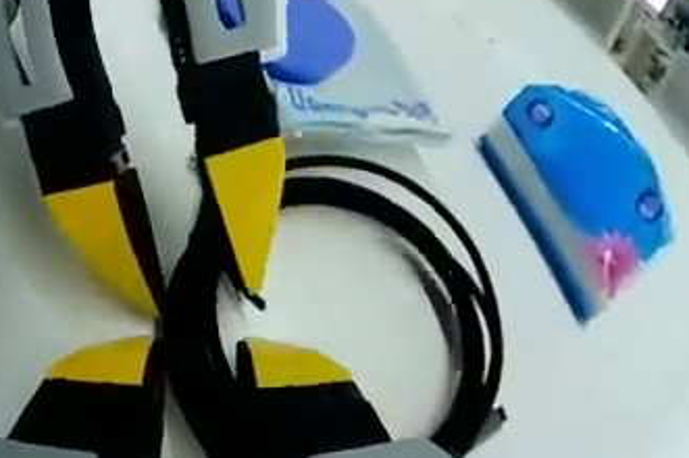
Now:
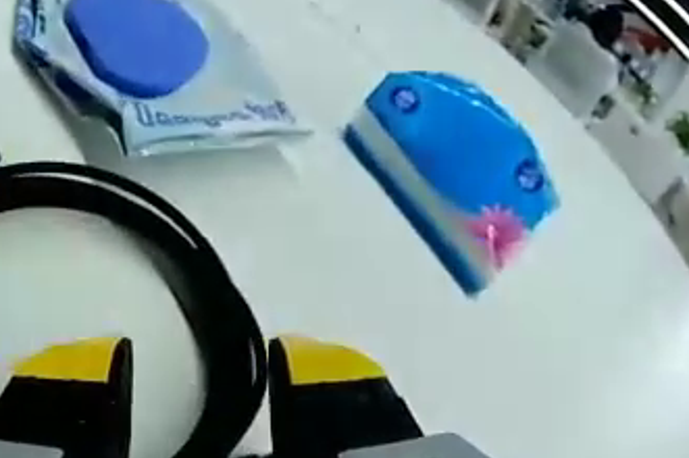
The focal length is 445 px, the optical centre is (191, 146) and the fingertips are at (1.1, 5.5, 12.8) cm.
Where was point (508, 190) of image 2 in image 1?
[629, 217]
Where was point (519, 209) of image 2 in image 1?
[637, 238]
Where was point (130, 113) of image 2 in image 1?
[283, 95]
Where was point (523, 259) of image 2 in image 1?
[635, 290]
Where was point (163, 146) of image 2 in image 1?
[315, 130]
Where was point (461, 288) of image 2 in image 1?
[573, 313]
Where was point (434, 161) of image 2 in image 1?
[563, 178]
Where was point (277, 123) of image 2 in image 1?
[420, 123]
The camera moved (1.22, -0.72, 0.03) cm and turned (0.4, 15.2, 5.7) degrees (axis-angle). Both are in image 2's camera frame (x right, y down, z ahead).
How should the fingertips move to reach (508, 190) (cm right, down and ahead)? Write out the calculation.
Match in image 1: (629, 217)
Lens distortion: too large to triangulate
Estimated depth: about 19.6 cm
Right of the camera: about 17.2 cm
Down from the camera: about 2.4 cm
Offset = (right, down, depth) - fingertips = (17.2, 2.4, 19.6) - (1.1, 5.5, 12.8) = (16.1, -3.1, 6.8) cm
Between the fingers? no
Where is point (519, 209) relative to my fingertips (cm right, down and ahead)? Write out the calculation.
Match in image 1: (637, 238)
Lens distortion: too large to triangulate
Estimated depth: about 19.0 cm
Right of the camera: about 17.6 cm
Down from the camera: about 3.4 cm
Offset = (right, down, depth) - fingertips = (17.6, 3.4, 19.0) - (1.1, 5.5, 12.8) = (16.5, -2.1, 6.2) cm
Between the fingers? no
